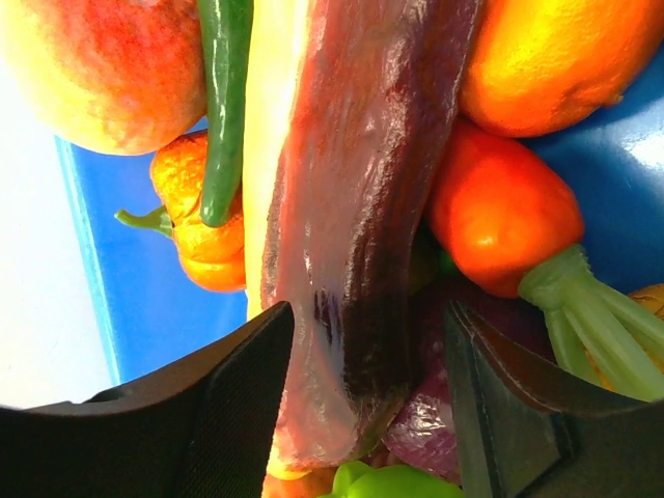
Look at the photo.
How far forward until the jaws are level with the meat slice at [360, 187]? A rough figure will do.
1 cm
